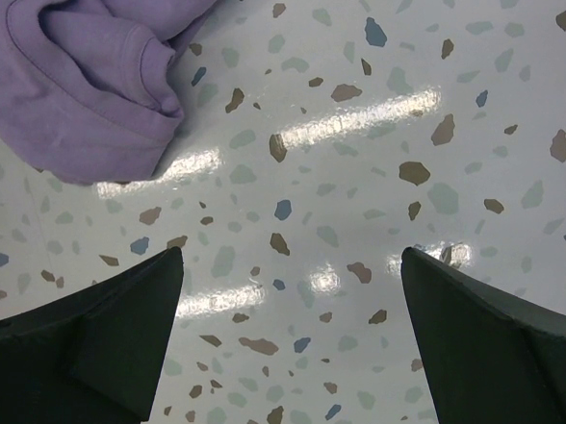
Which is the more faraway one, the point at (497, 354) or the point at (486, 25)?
the point at (486, 25)

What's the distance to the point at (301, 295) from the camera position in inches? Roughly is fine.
11 inches

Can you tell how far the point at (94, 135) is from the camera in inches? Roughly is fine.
10 inches

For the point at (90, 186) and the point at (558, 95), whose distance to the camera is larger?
the point at (90, 186)

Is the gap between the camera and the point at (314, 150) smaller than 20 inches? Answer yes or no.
yes

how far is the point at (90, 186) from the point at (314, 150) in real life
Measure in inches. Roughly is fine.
7 inches

